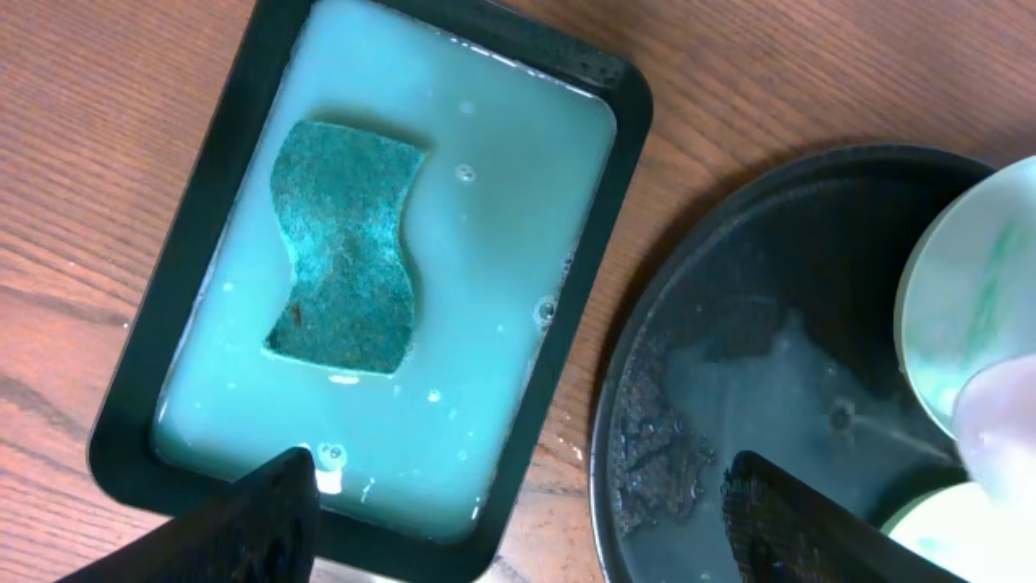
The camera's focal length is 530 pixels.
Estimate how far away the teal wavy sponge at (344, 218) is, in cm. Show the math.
True span ~ 11.1 cm
Endpoints: (336, 363), (349, 128)
Apparent span = sqrt((349 - 336)**2 + (363 - 128)**2) = 235 px
Depth = focal length * true span / apparent span = 530 * 11.1 / 235 = 25.0 cm
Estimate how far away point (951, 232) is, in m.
0.300
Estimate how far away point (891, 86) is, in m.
0.322
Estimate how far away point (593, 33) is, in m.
0.293
